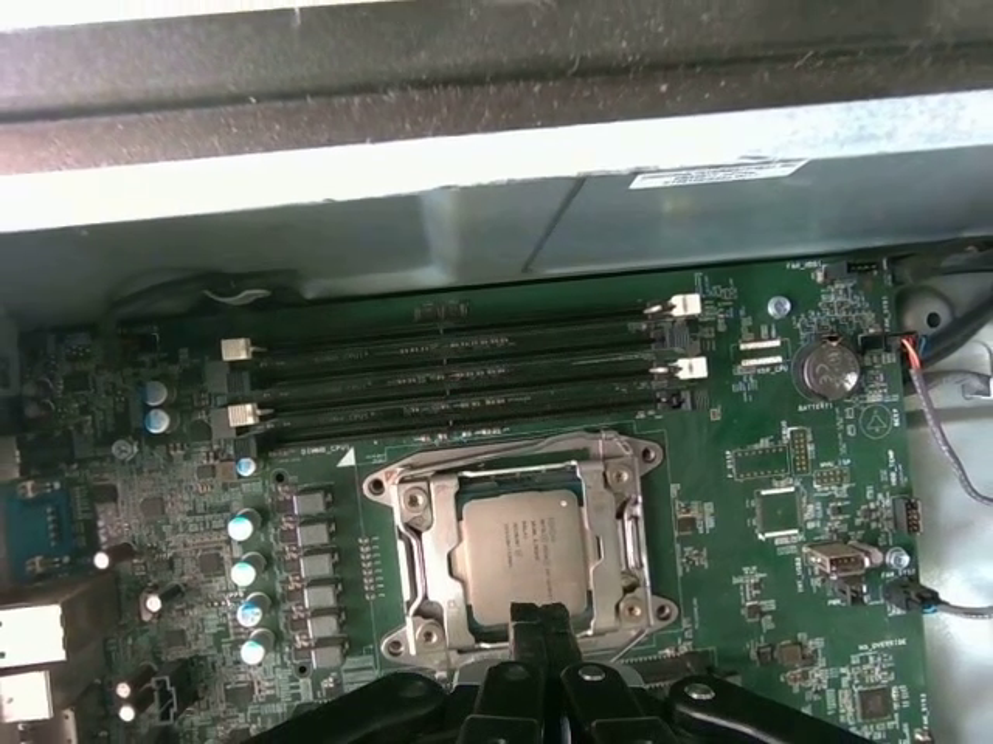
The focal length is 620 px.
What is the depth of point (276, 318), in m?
0.205
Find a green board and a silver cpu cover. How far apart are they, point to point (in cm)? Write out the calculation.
Green board: at (773, 471), depth ≈ 21.7 cm
Silver cpu cover: at (498, 530), depth ≈ 20.3 cm
Gap in the image plane ≈ 9.9 cm
Depth gap = 21.7 - 20.3 = 1.4 cm
Total distance = √(gap in the image plane² + depth gap²) = √(9.9² + 1.4²) = 10.0 cm
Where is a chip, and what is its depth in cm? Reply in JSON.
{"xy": [874, 701], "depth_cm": 22.0}
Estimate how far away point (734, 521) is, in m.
0.216
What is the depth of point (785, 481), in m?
0.217
